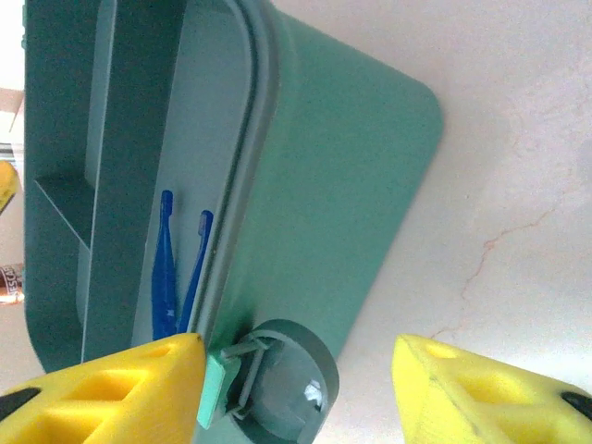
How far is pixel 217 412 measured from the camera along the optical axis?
115 mm

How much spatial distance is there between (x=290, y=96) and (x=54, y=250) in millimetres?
212

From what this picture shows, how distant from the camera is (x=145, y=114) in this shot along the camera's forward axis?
0.150 metres

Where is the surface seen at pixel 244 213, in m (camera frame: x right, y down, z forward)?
(-0.012, -0.002, 0.091)

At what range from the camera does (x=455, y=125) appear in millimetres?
170

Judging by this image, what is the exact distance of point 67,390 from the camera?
64 millimetres

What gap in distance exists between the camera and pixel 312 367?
11.1 cm

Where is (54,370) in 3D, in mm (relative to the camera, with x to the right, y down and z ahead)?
(-138, 85, 207)

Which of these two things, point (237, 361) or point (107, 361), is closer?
point (107, 361)

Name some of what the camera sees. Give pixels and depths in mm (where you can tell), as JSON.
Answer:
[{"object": "green box", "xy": [323, 167]}, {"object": "latch", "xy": [227, 384], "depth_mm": 111}]

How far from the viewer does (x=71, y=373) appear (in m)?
0.069

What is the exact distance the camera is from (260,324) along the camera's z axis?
0.395 feet

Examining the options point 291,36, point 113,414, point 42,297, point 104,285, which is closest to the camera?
point 113,414

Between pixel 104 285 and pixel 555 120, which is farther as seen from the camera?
pixel 104 285

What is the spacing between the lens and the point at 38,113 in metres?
0.190

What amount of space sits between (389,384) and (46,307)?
21.7cm

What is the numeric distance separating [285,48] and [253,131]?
19 millimetres

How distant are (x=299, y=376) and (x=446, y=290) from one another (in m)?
0.102
